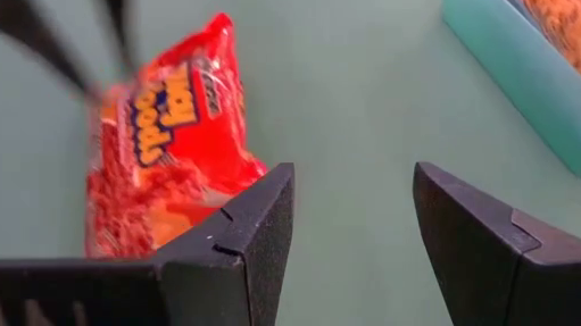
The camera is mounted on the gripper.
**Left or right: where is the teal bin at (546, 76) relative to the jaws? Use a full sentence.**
In this image, the teal bin at (546, 76) sits on the gripper's right.

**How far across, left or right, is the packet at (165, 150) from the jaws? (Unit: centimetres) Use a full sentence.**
Laterally, the packet at (165, 150) lies away from the gripper tips by 10 cm to the left.

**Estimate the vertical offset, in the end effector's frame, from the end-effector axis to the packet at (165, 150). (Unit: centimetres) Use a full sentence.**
The up/down move of the end effector in its own frame that lines it up with the packet at (165, 150) is 3 cm down.

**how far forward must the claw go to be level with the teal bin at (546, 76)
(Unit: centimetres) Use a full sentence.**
Depth-wise, along the approach, the teal bin at (546, 76) lies in front of the fingers by 11 cm.

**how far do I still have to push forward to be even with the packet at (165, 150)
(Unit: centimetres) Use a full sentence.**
Along where the gripper points, the separation between its tips and the packet at (165, 150) is 9 cm.

